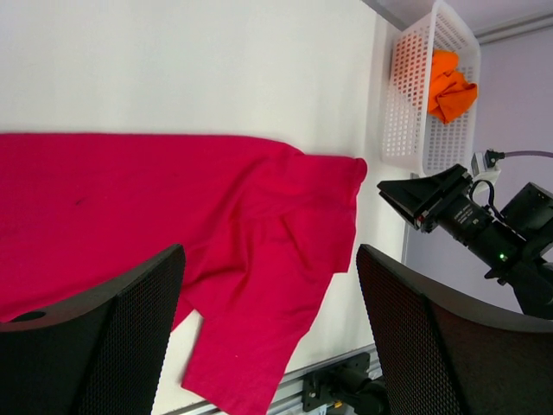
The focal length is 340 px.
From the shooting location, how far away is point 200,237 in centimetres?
45.6

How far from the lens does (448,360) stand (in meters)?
0.072

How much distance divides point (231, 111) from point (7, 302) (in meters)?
0.337

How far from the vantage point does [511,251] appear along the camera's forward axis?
1.429ft

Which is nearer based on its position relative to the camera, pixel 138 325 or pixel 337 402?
pixel 138 325

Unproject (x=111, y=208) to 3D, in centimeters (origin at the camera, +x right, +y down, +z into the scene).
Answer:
(-18.8, -0.1, 38.2)

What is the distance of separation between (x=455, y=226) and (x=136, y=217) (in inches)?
16.88

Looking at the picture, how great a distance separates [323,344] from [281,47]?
0.531m

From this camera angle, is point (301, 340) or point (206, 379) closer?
point (206, 379)

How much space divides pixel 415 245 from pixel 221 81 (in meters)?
0.651

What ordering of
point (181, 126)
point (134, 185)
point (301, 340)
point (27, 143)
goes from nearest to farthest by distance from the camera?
1. point (27, 143)
2. point (134, 185)
3. point (181, 126)
4. point (301, 340)

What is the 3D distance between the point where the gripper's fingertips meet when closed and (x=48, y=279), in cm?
31.3

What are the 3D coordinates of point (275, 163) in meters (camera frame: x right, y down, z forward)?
(-0.003, -0.070, 0.523)

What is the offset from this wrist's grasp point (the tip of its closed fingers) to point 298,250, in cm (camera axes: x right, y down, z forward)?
(3.9, 5.0, 41.8)

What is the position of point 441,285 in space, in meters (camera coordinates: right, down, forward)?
(0.048, 0.022, 0.098)

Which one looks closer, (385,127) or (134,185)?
(134,185)

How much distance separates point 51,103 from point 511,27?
0.883 metres

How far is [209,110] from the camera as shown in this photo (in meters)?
0.455

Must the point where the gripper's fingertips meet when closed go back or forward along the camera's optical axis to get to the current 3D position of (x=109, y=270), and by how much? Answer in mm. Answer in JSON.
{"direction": "forward", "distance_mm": 238}

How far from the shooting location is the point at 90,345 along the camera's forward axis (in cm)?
7.2

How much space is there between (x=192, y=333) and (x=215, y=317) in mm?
37

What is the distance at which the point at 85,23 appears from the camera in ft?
1.160

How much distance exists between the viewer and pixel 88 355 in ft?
0.233

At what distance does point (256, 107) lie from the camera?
50.3 cm

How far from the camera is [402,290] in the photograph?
0.319 ft

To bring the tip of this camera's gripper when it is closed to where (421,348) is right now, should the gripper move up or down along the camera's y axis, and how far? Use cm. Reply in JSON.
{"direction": "down", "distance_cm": 1.7}

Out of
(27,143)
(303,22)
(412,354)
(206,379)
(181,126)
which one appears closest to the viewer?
(412,354)
